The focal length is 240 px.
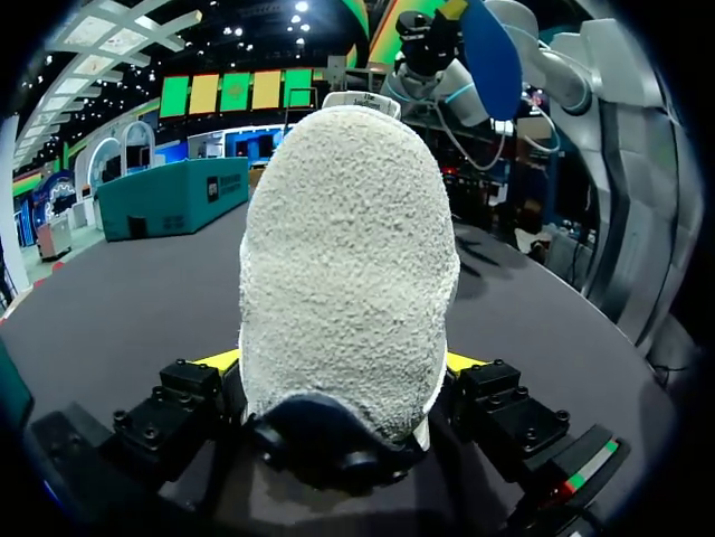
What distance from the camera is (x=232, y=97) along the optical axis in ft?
12.333

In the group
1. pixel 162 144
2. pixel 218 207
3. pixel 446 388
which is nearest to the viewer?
pixel 446 388

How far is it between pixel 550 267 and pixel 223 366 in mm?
1285

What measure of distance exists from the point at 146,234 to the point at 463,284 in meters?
0.563

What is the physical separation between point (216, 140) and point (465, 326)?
222.31 inches

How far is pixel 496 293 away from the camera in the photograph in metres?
0.225

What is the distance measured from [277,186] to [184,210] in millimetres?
413

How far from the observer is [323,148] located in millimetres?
58

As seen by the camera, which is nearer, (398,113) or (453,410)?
(453,410)

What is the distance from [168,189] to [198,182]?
0.064 meters

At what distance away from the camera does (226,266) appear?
0.854 ft

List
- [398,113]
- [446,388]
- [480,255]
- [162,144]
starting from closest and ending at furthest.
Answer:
[446,388]
[398,113]
[480,255]
[162,144]

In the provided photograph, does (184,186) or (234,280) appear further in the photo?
(184,186)

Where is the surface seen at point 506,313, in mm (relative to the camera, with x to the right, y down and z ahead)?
(154, 46, 190)

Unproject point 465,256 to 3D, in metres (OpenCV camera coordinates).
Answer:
(0.174, -0.014, 0.321)

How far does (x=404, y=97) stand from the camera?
14.58 inches

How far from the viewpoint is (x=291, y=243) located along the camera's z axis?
5.9cm

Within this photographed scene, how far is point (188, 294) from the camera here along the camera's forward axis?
0.199m

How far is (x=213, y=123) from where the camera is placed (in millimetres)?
3894

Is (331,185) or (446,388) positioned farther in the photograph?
(446,388)

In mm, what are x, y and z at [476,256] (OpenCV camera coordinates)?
(196, -15, 324)

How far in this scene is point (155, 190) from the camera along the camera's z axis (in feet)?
1.056

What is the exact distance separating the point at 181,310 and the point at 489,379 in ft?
0.754
